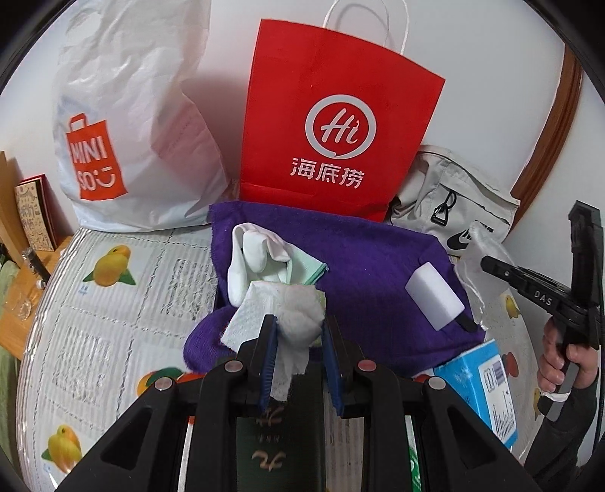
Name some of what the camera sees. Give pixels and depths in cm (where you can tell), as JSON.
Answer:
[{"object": "blue box", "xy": [488, 385]}, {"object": "fruit-print cover", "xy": [94, 302]}, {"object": "red paper bag", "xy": [340, 124], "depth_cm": 23.4}, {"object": "white plastic shopping bag", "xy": [132, 124], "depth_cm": 13.7}]

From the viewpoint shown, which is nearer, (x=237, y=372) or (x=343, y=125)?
(x=237, y=372)

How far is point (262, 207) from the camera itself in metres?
0.297

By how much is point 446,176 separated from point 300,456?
407 mm

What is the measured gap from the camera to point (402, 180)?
0.970 ft

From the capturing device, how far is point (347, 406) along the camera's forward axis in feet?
0.208

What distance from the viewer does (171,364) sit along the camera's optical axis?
0.598 feet

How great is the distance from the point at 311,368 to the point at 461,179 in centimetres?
36.9

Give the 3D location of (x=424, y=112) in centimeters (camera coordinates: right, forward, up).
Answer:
(15.8, 21.4, 18.8)

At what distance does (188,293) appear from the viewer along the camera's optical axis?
234 millimetres

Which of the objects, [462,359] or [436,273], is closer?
[462,359]

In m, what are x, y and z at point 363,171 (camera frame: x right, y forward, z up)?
(0.086, 0.284, 0.122)

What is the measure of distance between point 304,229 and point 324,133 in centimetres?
13.0

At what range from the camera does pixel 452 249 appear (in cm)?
37.4

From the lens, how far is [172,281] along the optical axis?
23.9 centimetres

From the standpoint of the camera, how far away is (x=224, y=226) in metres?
0.261

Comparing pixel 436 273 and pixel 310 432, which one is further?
pixel 436 273
